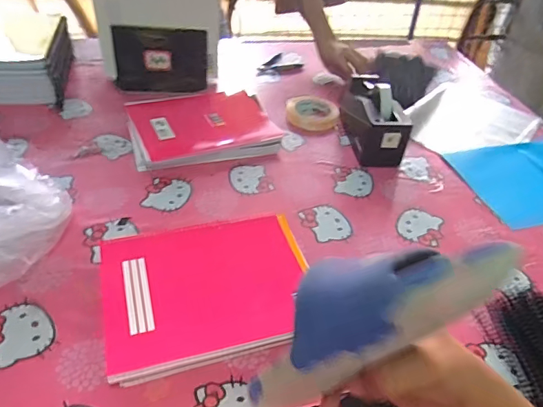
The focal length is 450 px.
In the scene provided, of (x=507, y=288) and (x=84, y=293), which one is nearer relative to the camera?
(x=84, y=293)

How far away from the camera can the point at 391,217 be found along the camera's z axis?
731 mm

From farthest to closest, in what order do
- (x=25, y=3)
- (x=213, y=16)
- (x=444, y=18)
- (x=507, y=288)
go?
(x=444, y=18) > (x=25, y=3) > (x=213, y=16) > (x=507, y=288)

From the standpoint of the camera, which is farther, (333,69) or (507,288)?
(333,69)

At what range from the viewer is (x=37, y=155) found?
772 mm

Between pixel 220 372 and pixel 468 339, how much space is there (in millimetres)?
313

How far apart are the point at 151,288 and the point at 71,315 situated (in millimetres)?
99

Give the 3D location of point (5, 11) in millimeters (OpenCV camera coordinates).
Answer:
(-933, -675, 1576)

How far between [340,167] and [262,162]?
14.5cm

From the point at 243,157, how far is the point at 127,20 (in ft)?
1.300

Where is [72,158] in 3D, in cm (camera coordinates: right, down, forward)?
(-34.6, -7.9, 78.0)

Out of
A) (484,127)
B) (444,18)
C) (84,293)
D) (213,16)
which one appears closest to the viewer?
(84,293)

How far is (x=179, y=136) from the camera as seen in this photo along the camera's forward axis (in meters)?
0.823

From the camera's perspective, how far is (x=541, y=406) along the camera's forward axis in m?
0.497

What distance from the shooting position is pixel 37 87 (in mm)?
866

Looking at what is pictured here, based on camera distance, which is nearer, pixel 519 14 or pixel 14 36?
pixel 14 36

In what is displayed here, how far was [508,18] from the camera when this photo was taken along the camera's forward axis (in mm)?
2176

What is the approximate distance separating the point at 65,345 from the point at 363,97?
0.656 metres

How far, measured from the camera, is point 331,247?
65.8 cm

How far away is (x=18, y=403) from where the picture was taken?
46.1 cm

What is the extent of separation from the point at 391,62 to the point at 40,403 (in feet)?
3.641

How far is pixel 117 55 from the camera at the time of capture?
962mm

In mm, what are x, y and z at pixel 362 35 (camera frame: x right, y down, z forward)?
(391, -725, 1931)
